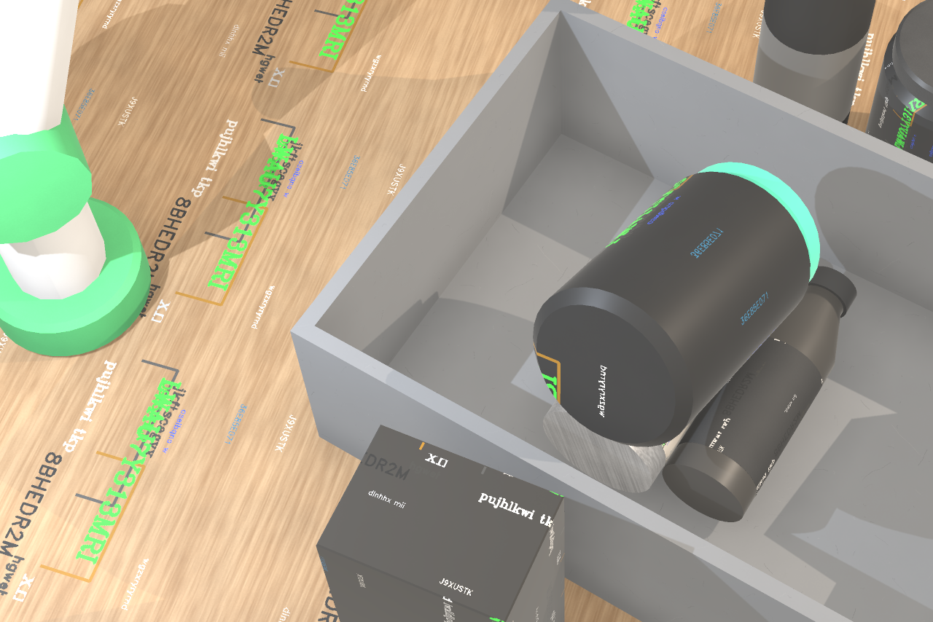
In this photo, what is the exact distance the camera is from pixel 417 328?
1009 millimetres

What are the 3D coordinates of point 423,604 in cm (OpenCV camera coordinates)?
(-1.9, 13.2, 77.4)

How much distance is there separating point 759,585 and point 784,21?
12.86 inches

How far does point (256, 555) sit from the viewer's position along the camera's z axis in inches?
37.16

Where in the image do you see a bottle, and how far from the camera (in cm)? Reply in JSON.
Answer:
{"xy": [760, 406], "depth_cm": 91.8}

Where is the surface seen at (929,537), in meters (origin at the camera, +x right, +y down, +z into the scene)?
(0.249, 0.122, 0.926)

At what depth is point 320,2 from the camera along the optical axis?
3.757 ft

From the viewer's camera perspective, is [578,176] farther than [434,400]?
Yes

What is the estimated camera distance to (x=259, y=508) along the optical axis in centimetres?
95.8

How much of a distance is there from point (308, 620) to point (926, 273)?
1.296ft

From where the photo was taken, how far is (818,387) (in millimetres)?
943

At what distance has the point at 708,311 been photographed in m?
0.808

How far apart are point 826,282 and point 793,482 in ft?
0.375

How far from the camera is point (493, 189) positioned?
101.6 centimetres

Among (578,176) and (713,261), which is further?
(578,176)

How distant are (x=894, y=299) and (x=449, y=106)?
0.991 feet

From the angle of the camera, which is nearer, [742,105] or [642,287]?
[642,287]

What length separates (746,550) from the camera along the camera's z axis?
0.928 m
